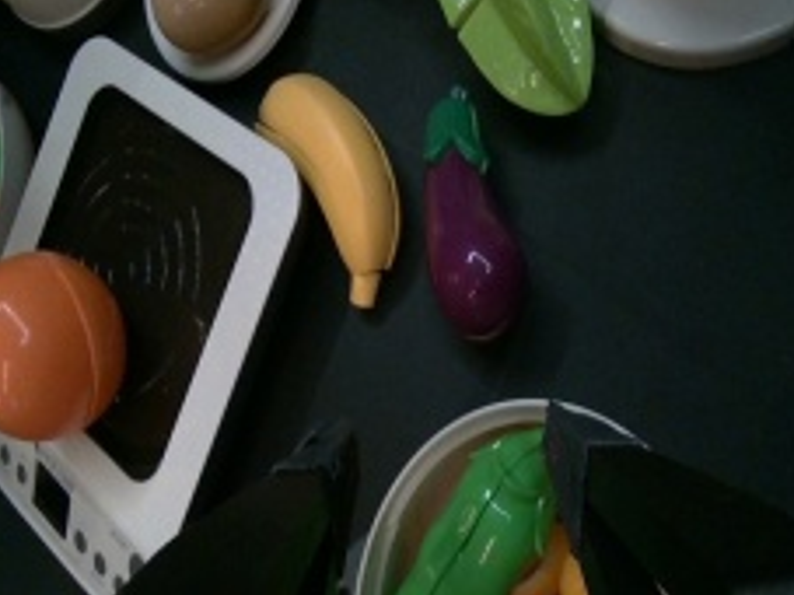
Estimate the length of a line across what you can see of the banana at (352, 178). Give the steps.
True size: about 3.4 cm
Opposite edges: (315, 199), (386, 161)
Apparent size = sqrt((386 - 315)^2 + (199 - 161)^2) = 81 px
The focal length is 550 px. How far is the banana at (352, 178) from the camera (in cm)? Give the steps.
Depth = focal length * true size / apparent size = 550 * 3.4 / 81 = 23.1 cm
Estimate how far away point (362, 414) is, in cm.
25.0
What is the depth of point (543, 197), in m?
0.232
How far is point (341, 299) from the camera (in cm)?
25.7
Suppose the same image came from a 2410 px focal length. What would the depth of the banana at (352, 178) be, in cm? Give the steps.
Depth = focal length * true size / apparent size = 2410 * 3.4 / 81 = 101.2 cm
